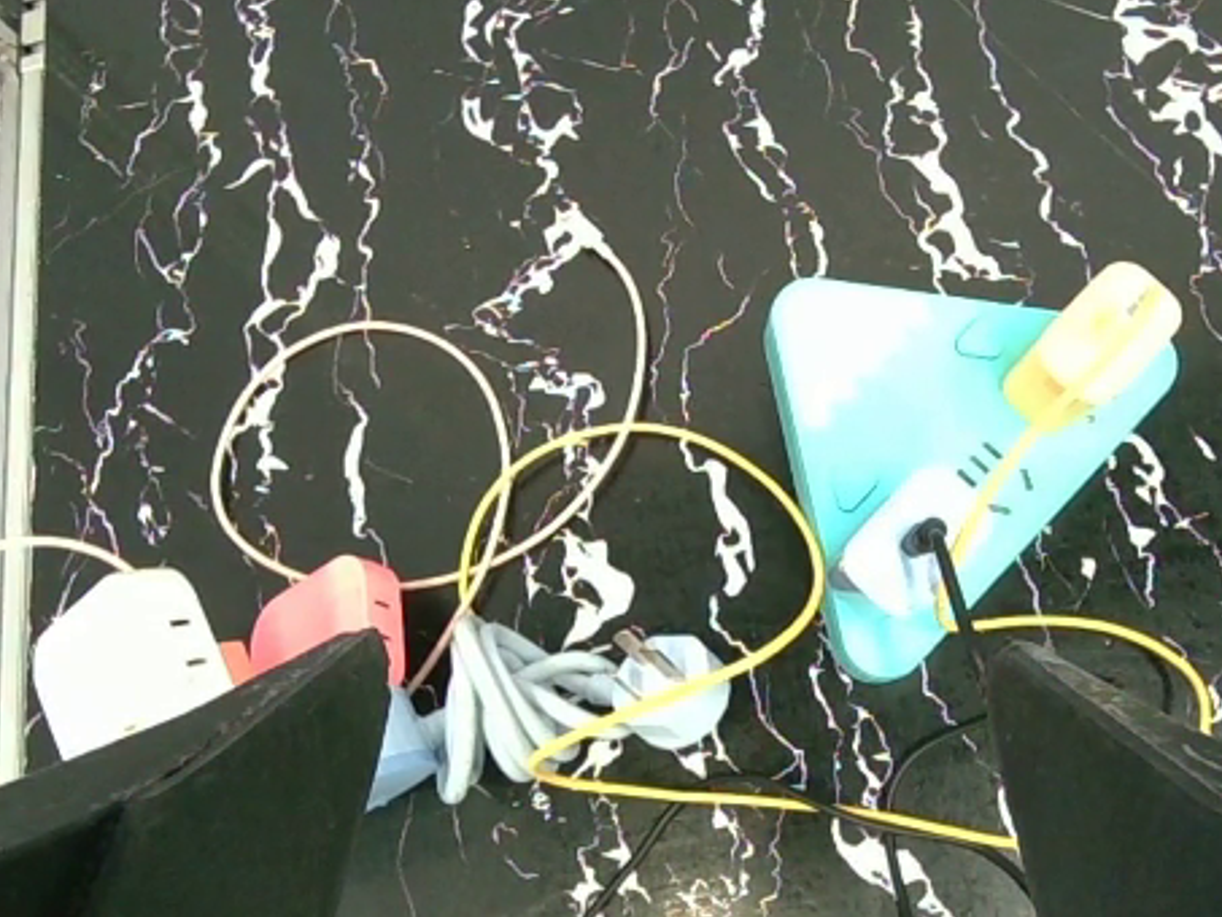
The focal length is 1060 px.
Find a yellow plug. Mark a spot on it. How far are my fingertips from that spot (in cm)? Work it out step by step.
Where the fingertips would meet: at (686, 659), depth ~ 14.9 cm
Yellow plug: at (1101, 343), depth ~ 29.7 cm
Forward = object depth - fingertip depth = 29.7 - 14.9 = 14.8 cm
Right of the fingertips ~ 11.6 cm
Down from the fingertips ~ -7.0 cm
Total distance = sqrt(forward**2 + right**2 + down**2) = sqrt(14.8**2 + 11.6**2 + (-7.0)**2) = 20.1 cm
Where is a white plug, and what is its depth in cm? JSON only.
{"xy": [130, 659], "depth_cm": 29.8}
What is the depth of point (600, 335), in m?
0.418
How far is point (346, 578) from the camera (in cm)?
36.4
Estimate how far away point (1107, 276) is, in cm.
30.4
